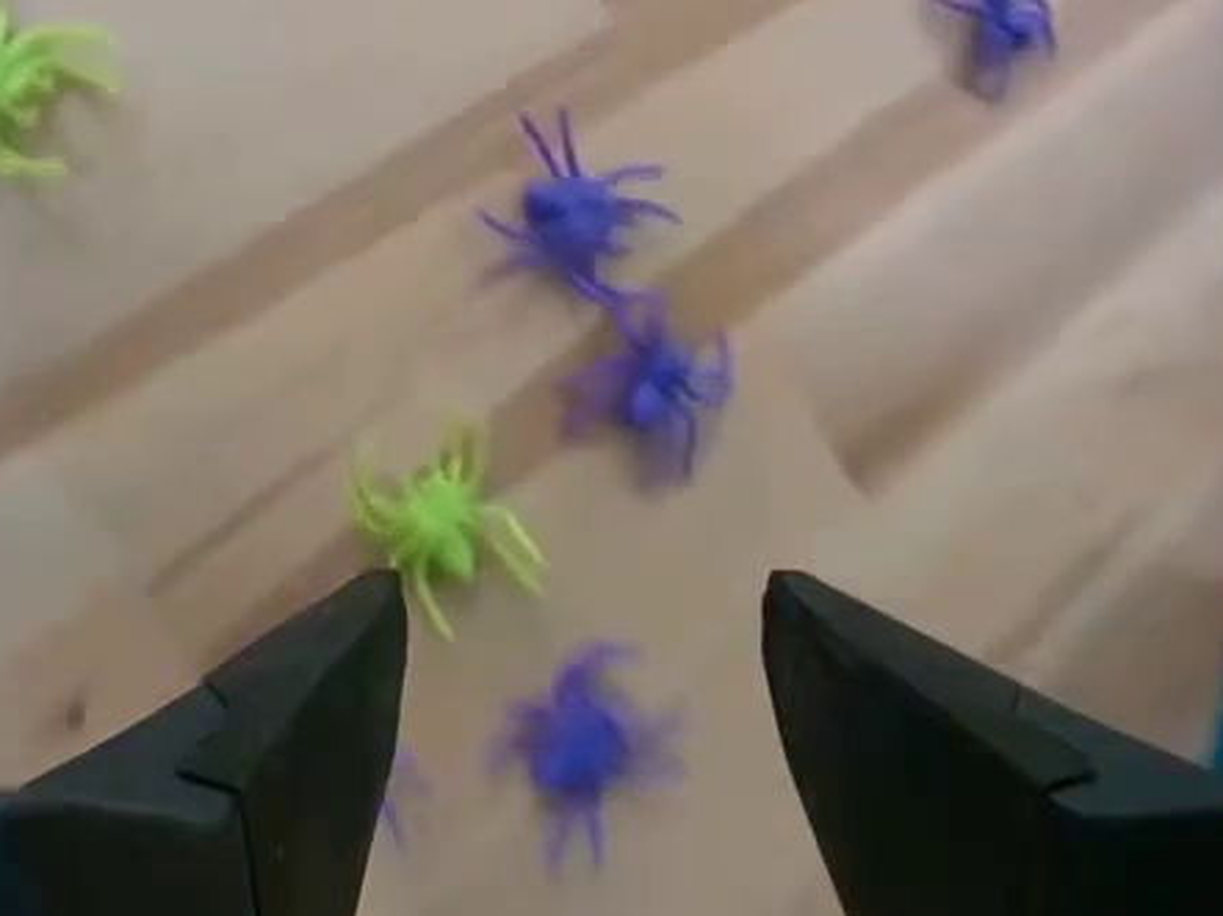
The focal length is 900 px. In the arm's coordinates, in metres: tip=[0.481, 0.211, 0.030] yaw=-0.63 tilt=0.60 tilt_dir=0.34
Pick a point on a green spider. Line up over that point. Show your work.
Green spider: pixel (438, 521)
Spot straight below the gripper: (497, 610)
Gap right in the picture: about -0.010 m
Gap up in the picture: about 0.014 m
Picture right, in the arm's axes = (cos(yaw), sin(yaw)) = (cos(-0.63), sin(-0.63)) = (0.808, -0.589)
Picture up, in the arm's axes = (-sin(yaw), cos(yaw)) = (0.589, 0.808)
Move = gap right * picture right + gap up * picture up = -0.010 * (0.808, -0.589) + 0.014 * (0.589, 0.808) = (0.000, 0.017) m
Target = tip + move = (0.481, 0.211) + (0.000, 0.017) = (0.481, 0.228) m
Distance to move = sqrt(0.000^2 + 0.017^2) = 0.017 m
Lined up already (within 0.02 m)? 0.017 < 0.02, so yes
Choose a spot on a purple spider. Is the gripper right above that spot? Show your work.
Purple spider: pixel (576, 740)
Spot straight below the gripper: (497, 610)
Gap right in the picture: about 0.015 m
Gap up in the picture: about -0.022 m
Picture right, in the arm's axes = (cos(yaw), sin(yaw)) = (cos(-0.63), sin(-0.63)) = (0.808, -0.589)
Picture up, in the arm's axes = (-sin(yaw), cos(yaw)) = (0.589, 0.808)
Move = gap right * picture right + gap up * picture up = 0.015 * (0.808, -0.589) + (-0.022) * (0.589, 0.808) = (-0.001, -0.027) m
Target = tip + move = (0.481, 0.211) + (-0.001, -0.027) = (0.480, 0.184) m
Distance to move = sqrt((-0.001)^2 + (-0.027)^2) = 0.027 m
Lined up (within 0.02 m)? 0.027 >= 0.02, so no
